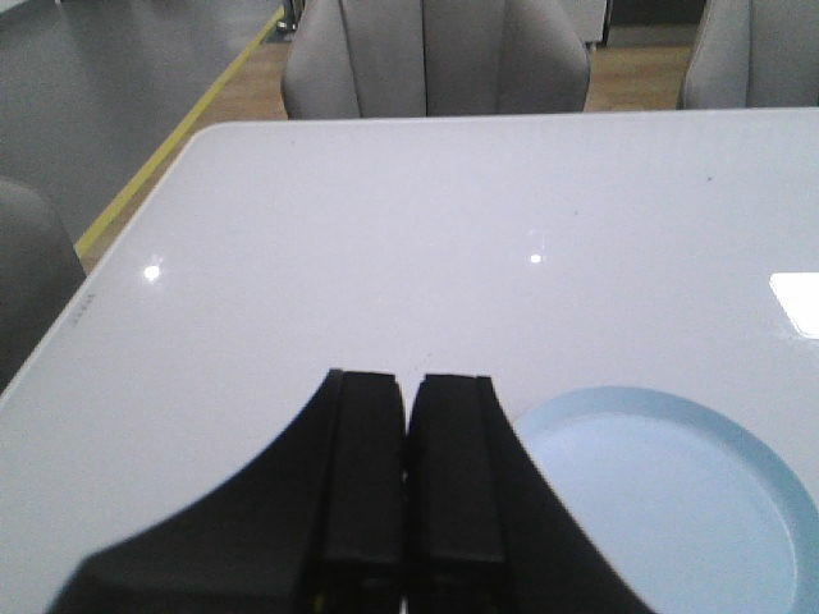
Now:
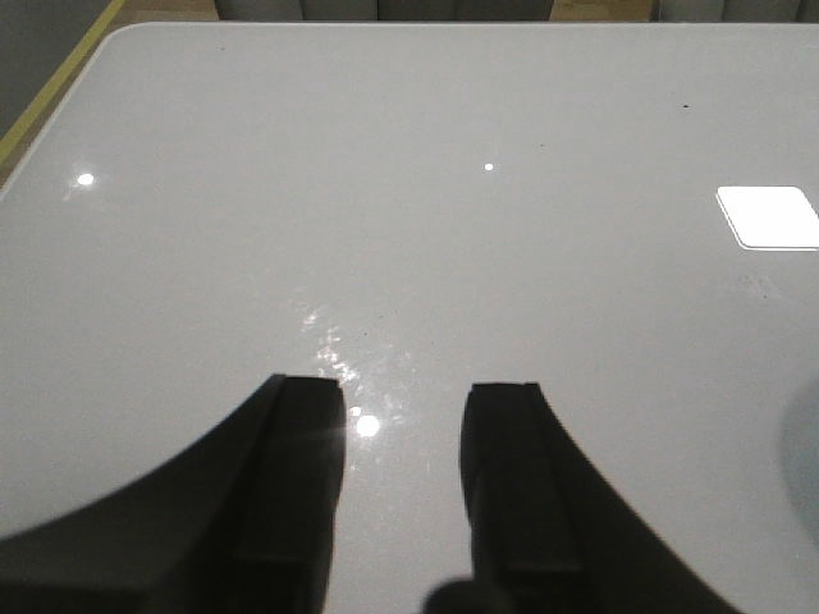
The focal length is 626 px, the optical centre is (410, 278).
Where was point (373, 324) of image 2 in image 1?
[425, 364]
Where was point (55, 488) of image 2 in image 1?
[148, 500]
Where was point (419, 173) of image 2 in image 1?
[465, 238]
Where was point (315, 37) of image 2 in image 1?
[371, 131]
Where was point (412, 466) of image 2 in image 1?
hidden
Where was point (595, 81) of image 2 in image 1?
[625, 157]
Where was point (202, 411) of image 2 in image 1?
[275, 437]
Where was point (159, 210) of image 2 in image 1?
[237, 273]
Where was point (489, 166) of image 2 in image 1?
[529, 231]
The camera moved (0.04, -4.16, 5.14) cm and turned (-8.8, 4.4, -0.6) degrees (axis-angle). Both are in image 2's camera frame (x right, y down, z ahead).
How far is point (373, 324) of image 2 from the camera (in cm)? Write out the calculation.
Match in image 1: (425, 364)
Lens distortion: small
With the camera's turn undone = (425, 364) rotated by (8.8, -4.4, 0.6) degrees = (376, 267)
Disparity in y = 267 - 324 = -57 px
Pixels from centre = 267 - 278 = -11 px
Depth = (focal length · move down - pixels from centre · move ahead) / disparity = (626 · (-4.16) - (-11) · 5.14) / (-57) = (-2604.16 - (-56.54)) / (-57) = -2547.62 / (-57) = 44.7 cm
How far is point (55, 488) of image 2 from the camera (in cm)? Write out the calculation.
Match in image 1: (148, 500)
Lens distortion: small
With the camera's turn undone = (148, 500) rotated by (8.8, -4.4, 0.6) degrees = (100, 399)
Disparity in y = 399 - 488 = -89 px
Pixels from centre = 399 - 278 = 121 px
Depth = (focal length · move down - pixels from centre · move ahead) / disparity = (626 · (-4.16) - 121 · 5.14) / (-89) = (-2604.16 - 621.94) / (-89) = -3226.1 / (-89) = 36.2 cm
